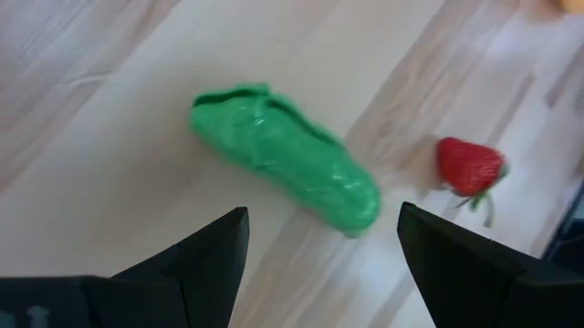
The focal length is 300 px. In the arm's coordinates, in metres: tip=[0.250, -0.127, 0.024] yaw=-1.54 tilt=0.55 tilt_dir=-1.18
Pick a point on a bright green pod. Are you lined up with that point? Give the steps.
Bright green pod: at (284, 169)
Going straight down, the gripper lands at: (284, 200)
Error right in the picture ≈ -0.010 m
Error up in the picture ≈ 0.018 m
Picture right, in the arm's axes = (cos(yaw), sin(yaw)) = (cos(-1.54), sin(-1.54)) = (0.031, -1.000)
Picture up, in the arm's axes = (-sin(yaw), cos(yaw)) = (1.000, 0.031)
Move = error right × picture right + error up × picture up = -0.010 × (0.031, -1.000) + 0.018 × (1.000, 0.031) = (0.018, 0.011) m
Target = tip + move = (0.250, -0.127) + (0.018, 0.011) = (0.268, -0.116) m
Length of the move = √(0.018² + 0.011²) = 0.021 m
Lined up (within 0.02 m)? 0.021 ≥ 0.02, so no
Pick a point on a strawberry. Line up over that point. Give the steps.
Strawberry: at (470, 168)
Going straight down, the gripper lands at: (284, 200)
Error right in the picture ≈ 0.098 m
Error up in the picture ≈ 0.010 m
Picture right, in the arm's axes = (cos(yaw), sin(yaw)) = (cos(-1.54), sin(-1.54)) = (0.031, -1.000)
Picture up, in the arm's axes = (-sin(yaw), cos(yaw)) = (1.000, 0.031)
Move = error right × picture right + error up × picture up = 0.098 × (0.031, -1.000) + 0.010 × (1.000, 0.031) = (0.013, -0.098) m
Target = tip + move = (0.250, -0.127) + (0.013, -0.098) = (0.263, -0.225) m
Length of the move = √(0.013² + (-0.098)²) = 0.099 m
Lined up before moving (within 0.02 m)? 0.099 ≥ 0.02, so no
